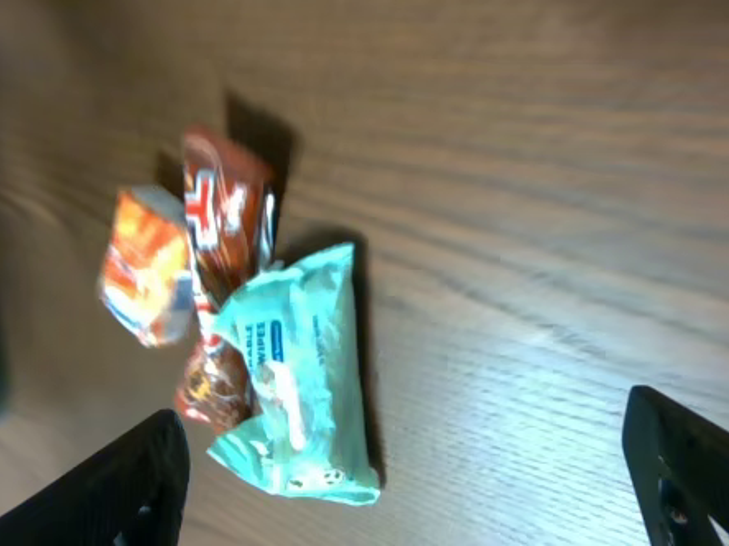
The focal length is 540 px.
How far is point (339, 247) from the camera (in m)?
0.234
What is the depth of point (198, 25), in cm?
25.9
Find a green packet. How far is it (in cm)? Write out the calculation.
Pixel: (293, 449)
Edges: (272, 271), (297, 497)
Apparent size = sqrt((297 - 272)^2 + (497 - 271)^2) = 227 px
Physical size: about 10.2 cm
Distance from the camera = focal length * physical size / apparent size = 540 * 10.2 / 227 = 24.3 cm
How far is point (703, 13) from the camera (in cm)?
15.7
